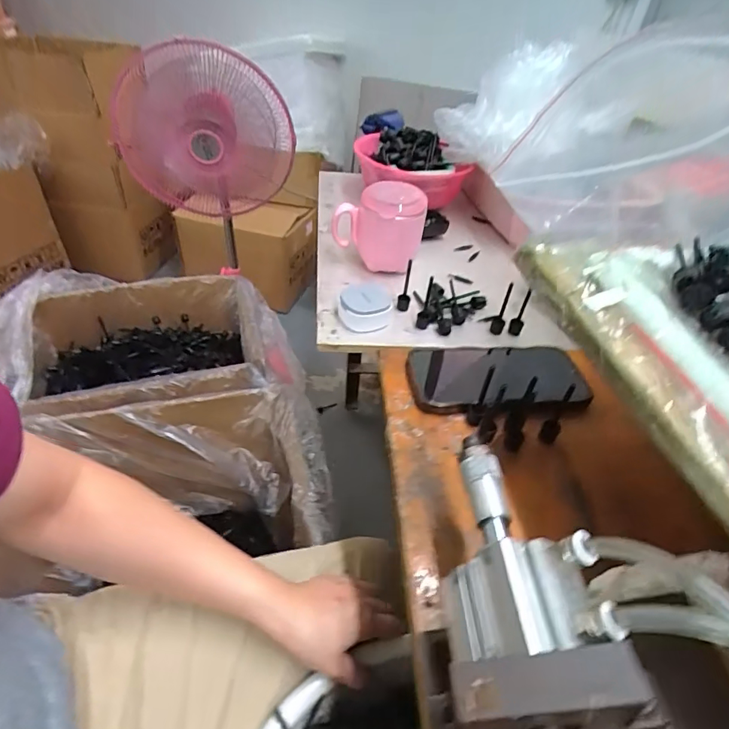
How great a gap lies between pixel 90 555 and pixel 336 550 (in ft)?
0.798

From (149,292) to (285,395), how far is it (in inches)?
18.81

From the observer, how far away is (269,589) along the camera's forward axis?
0.383 metres

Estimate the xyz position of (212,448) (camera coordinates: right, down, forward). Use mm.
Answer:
(-264, 146, 802)

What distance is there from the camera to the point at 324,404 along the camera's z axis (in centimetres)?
137.8

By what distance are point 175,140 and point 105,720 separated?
97.5cm

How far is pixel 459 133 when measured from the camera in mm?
667

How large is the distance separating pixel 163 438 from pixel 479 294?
549mm

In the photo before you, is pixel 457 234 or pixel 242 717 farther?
pixel 457 234

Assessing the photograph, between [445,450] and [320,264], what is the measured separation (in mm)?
312

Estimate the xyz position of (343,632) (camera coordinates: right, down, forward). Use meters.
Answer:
(-0.017, 0.227, 0.391)

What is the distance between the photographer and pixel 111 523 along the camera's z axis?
13.30 inches

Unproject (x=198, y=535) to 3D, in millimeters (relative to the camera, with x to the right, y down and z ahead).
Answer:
(-133, 136, 369)

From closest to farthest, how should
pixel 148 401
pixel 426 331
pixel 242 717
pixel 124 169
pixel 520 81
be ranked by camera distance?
pixel 242 717 → pixel 426 331 → pixel 520 81 → pixel 148 401 → pixel 124 169

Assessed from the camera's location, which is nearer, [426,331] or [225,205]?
[426,331]

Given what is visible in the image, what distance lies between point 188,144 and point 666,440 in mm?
991

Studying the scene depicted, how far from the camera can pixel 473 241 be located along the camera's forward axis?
667mm

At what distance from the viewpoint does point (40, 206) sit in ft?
4.912

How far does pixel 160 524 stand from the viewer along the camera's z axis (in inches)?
13.89

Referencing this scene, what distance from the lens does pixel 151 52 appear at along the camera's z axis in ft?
3.069

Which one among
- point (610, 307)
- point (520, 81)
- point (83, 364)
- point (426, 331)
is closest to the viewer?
point (610, 307)

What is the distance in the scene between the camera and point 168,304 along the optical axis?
1.048 m

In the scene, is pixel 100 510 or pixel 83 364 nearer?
pixel 100 510
